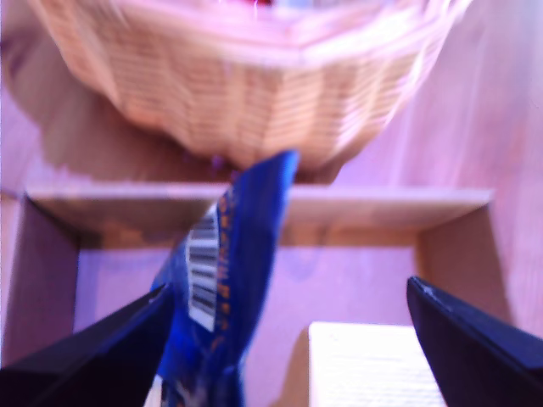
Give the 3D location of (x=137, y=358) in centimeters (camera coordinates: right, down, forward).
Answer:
(-3.8, 4.1, 10.5)

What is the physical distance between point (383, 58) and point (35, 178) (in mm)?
183

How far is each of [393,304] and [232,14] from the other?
172mm

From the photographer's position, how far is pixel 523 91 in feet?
0.90

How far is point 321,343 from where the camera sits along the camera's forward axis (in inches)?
8.20

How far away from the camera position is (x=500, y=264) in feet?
0.61

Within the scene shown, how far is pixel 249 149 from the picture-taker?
18.9cm

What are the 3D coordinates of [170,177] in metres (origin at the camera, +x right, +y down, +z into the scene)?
(-0.060, -0.017, 0.217)

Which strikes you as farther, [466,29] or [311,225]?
[466,29]

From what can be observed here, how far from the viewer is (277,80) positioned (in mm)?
139

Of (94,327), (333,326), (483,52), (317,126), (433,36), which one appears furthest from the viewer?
(483,52)

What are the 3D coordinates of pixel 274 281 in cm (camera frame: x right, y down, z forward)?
(-0.2, 4.1, 21.3)

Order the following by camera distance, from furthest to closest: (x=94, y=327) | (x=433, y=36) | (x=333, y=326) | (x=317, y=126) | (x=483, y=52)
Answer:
(x=483, y=52)
(x=333, y=326)
(x=317, y=126)
(x=433, y=36)
(x=94, y=327)

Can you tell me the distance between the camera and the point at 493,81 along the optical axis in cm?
27.0

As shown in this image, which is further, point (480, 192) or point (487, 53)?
point (487, 53)

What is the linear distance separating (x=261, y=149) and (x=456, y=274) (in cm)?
12.9

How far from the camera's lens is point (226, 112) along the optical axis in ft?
0.54

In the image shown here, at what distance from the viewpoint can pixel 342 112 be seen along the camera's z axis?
0.16 metres

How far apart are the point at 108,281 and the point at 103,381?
11.7cm

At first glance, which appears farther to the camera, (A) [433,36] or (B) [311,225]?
(B) [311,225]

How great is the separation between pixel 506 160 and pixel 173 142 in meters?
0.21

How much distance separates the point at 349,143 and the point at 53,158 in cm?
15.8

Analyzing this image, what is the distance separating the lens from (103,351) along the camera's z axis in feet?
0.29
